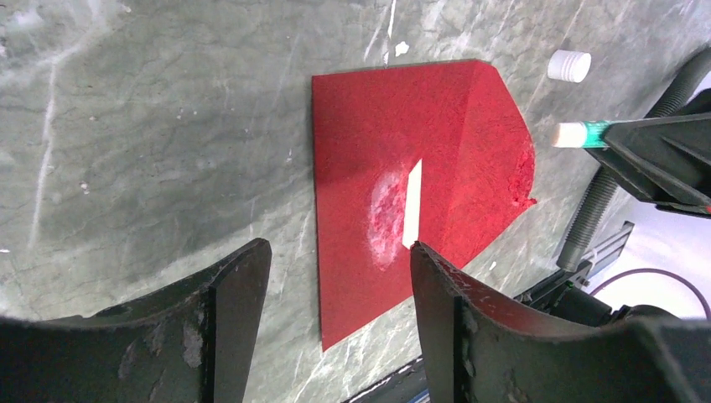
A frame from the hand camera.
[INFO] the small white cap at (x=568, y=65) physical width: 26 mm.
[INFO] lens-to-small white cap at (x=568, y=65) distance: 249 mm.
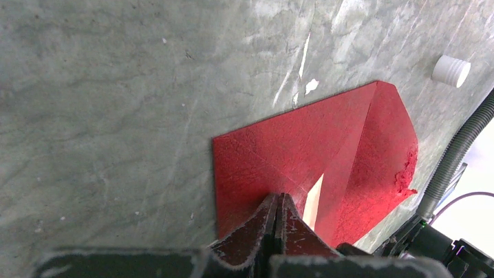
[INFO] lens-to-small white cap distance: 223 mm.
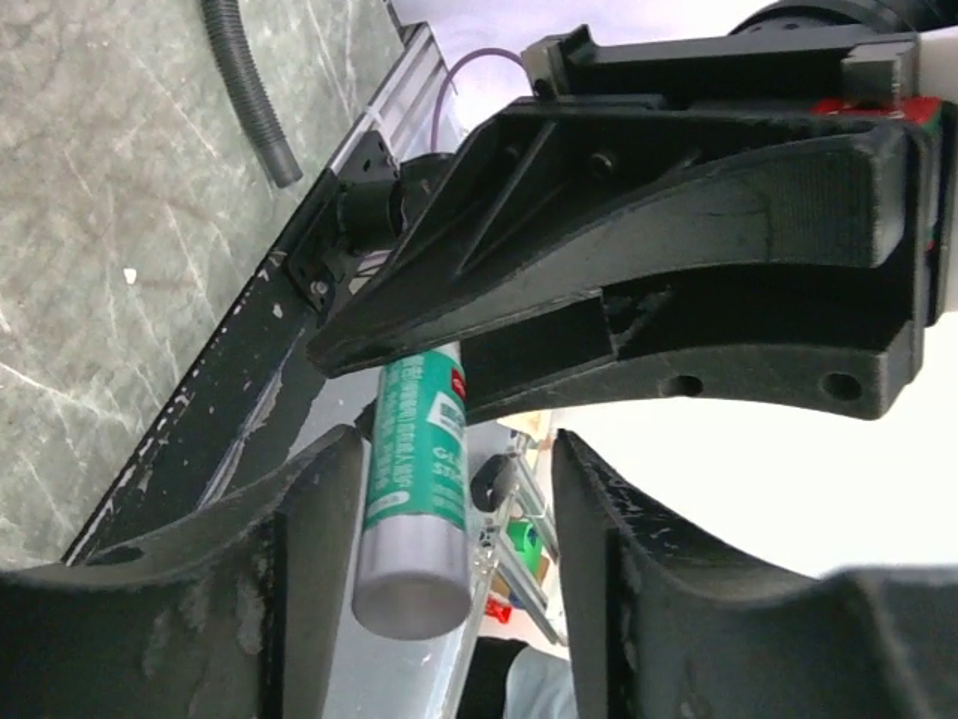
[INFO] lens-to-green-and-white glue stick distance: 106 mm.
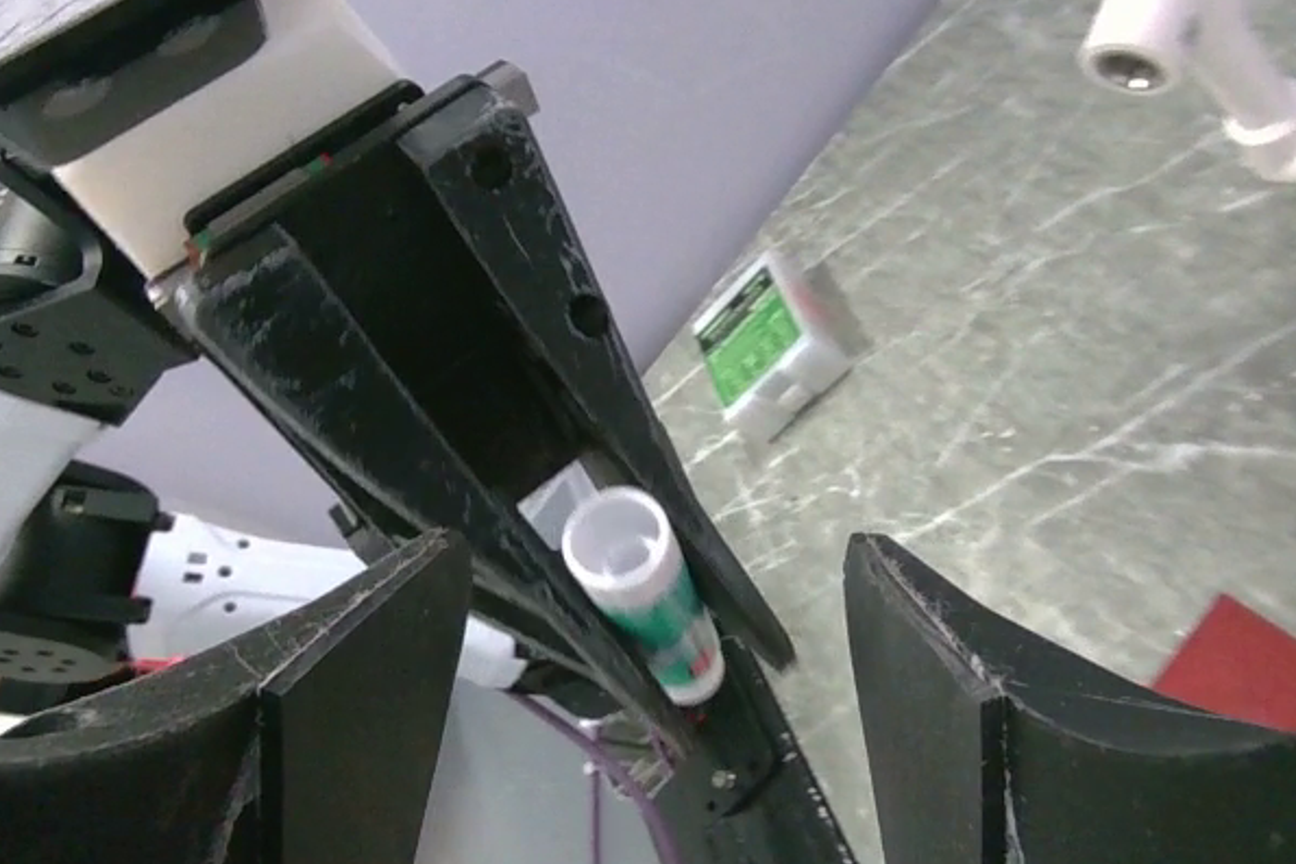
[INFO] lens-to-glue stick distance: 177 mm.
